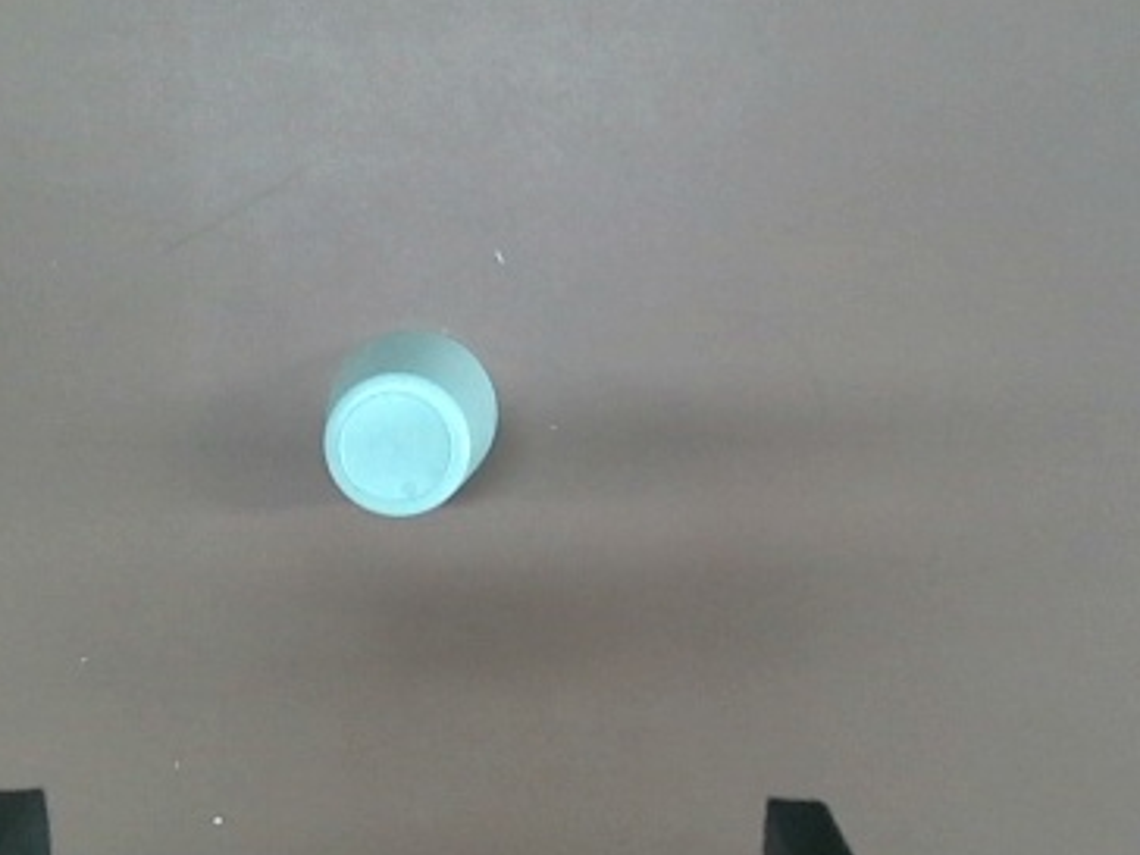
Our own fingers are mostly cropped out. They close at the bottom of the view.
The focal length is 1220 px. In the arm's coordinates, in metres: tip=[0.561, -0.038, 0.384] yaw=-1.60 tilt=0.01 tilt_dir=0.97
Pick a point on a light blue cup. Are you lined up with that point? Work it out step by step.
Light blue cup: pixel (411, 421)
Where the gripper would land: (473, 454)
Error right in the image ≈ -0.023 m
Error up in the image ≈ 0.015 m
Image right, in the arm's axes = (cos(yaw), sin(yaw)) = (cos(-1.60), sin(-1.60)) = (-0.029, -1.000)
Image up, in the arm's axes = (-sin(yaw), cos(yaw)) = (1.000, -0.029)
Move = error right · image right + error up · image up = -0.023 · (-0.029, -1.000) + 0.015 · (1.000, -0.029) = (0.016, 0.023) m
Goal = tip + move = (0.561, -0.038) + (0.016, 0.023) = (0.577, -0.015) m
Distance to move = √(0.016² + 0.023²) = 0.028 m
Lined up (within 0.02 m)? 0.028 ≥ 0.02, so no
